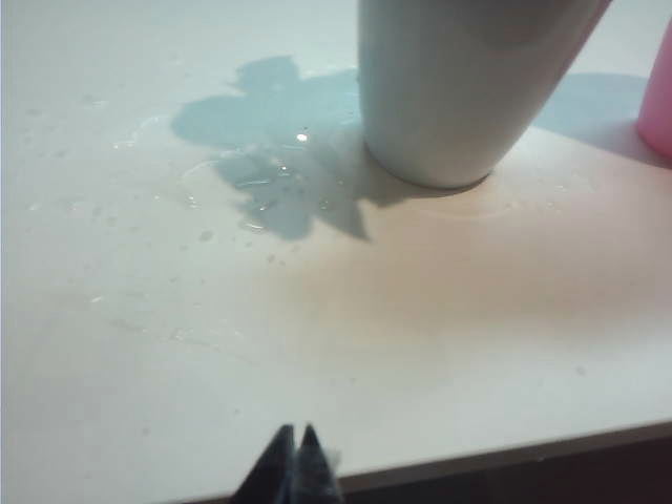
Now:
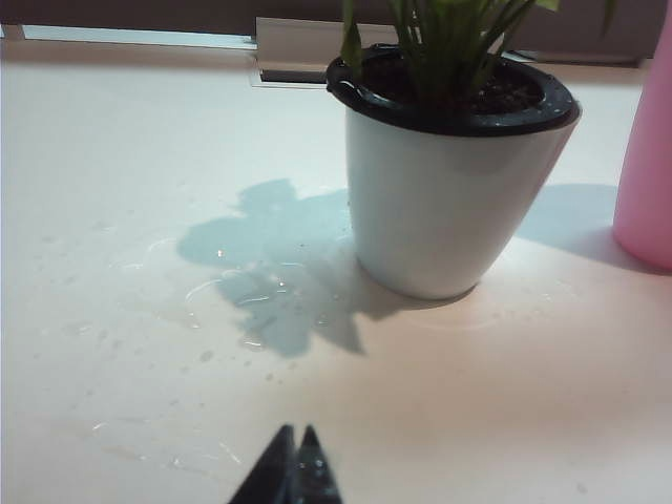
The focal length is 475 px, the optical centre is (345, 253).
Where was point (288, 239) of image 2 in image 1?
[290, 121]
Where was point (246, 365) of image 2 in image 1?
[247, 247]
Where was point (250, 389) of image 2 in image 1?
[251, 269]
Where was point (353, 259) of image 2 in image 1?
[360, 144]
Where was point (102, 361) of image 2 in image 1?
[98, 237]
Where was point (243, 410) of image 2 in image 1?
[244, 289]
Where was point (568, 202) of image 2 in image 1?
[593, 92]
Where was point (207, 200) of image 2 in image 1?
[202, 75]
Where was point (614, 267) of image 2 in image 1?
[635, 161]
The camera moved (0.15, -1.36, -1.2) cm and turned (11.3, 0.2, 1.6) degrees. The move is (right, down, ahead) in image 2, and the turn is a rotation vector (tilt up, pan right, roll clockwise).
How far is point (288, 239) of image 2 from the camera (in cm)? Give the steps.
In image 1: (290, 121)
Lens distortion: small
Without the rotation = (290, 121) rotated by (-11.3, -0.2, -1.6) degrees = (288, 219)
Parallax in y = 219 - 239 = -20 px
Pixels from centre = 219 - 253 = -34 px
Depth = (focal length · move down - pixels from centre · move ahead) / parallax = (475 · (-1.36) - (-34) · (-1.2)) / (-20) = (-646 - 40.8) / (-20) = -686.8 / (-20) = 34.3 cm
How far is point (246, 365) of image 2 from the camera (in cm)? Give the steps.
In image 1: (247, 247)
Lens distortion: small
Without the rotation = (247, 247) rotated by (-11.3, -0.2, -1.6) degrees = (245, 345)
Parallax in y = 345 - 365 = -20 px
Pixels from centre = 345 - 253 = 92 px
Depth = (focal length · move down - pixels from centre · move ahead) / parallax = (475 · (-1.36) - 92 · (-1.2)) / (-20) = (-646 - (-110.4)) / (-20) = -535.6 / (-20) = 26.8 cm
